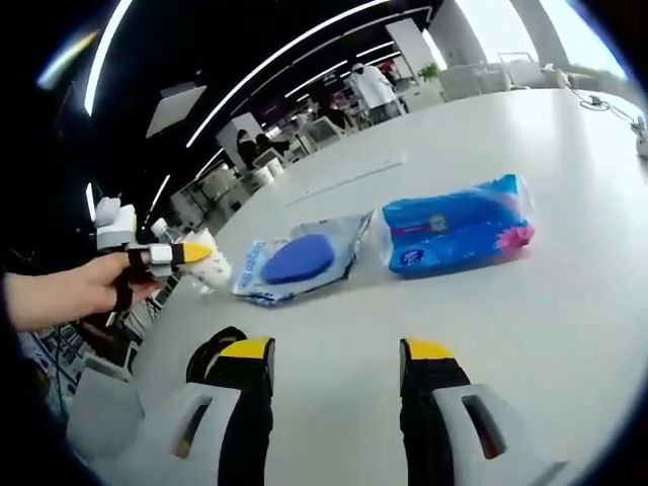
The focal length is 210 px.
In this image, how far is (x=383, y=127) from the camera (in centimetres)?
73.1

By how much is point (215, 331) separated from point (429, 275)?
28.9 centimetres

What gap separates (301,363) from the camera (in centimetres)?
15.9

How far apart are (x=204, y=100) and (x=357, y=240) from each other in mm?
4519

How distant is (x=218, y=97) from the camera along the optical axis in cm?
303.3

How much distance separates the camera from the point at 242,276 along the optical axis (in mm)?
296

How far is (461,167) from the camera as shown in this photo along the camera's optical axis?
25.5 cm

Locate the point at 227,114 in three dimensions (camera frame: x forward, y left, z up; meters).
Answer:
(3.978, 2.593, 3.209)

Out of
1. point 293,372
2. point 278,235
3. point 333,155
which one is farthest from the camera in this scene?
point 333,155

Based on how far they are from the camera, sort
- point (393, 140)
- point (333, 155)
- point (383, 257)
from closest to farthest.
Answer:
1. point (383, 257)
2. point (393, 140)
3. point (333, 155)

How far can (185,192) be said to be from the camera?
408.7cm

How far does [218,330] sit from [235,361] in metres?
0.226

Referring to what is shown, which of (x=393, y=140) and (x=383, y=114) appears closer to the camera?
(x=393, y=140)

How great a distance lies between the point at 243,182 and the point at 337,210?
420.5 cm

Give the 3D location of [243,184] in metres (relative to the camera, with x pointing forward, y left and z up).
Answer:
(3.938, 1.843, 1.267)

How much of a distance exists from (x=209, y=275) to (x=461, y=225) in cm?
33.4

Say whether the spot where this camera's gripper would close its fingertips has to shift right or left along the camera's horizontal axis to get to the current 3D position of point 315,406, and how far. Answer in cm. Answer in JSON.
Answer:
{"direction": "left", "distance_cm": 2.5}

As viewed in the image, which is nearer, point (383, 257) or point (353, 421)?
point (353, 421)

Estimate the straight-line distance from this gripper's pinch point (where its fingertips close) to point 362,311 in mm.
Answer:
46

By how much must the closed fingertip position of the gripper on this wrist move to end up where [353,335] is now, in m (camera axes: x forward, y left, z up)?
(0.030, -0.004, -0.014)

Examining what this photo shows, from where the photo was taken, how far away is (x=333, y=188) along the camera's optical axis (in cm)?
43.4

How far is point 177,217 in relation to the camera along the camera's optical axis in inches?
160.20

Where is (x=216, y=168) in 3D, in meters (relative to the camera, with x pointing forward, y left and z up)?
(4.316, 2.831, 1.885)

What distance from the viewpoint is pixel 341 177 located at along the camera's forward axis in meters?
0.462

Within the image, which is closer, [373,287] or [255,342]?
[255,342]

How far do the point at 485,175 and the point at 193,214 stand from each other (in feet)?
17.838

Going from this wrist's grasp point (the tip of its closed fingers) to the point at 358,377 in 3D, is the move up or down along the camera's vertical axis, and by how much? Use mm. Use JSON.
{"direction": "down", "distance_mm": 35}
